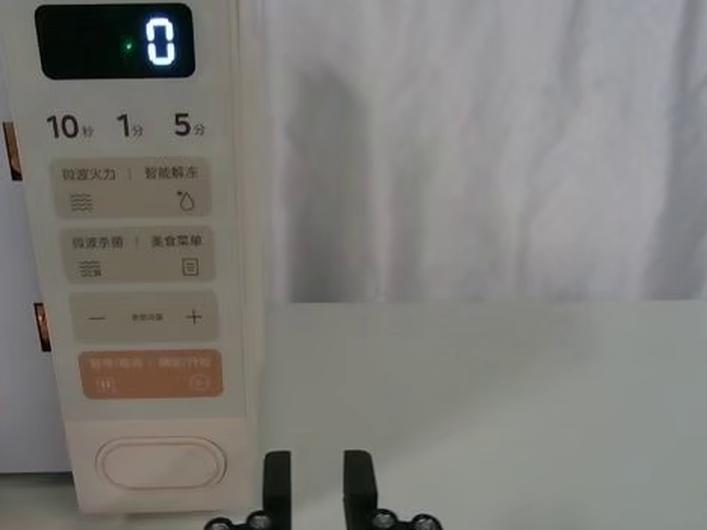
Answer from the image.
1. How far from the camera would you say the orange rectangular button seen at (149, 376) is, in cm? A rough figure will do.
About 25 cm
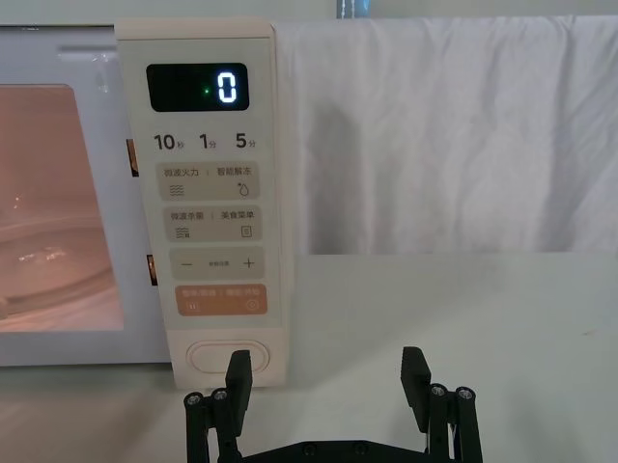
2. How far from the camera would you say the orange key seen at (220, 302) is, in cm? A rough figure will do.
About 25 cm
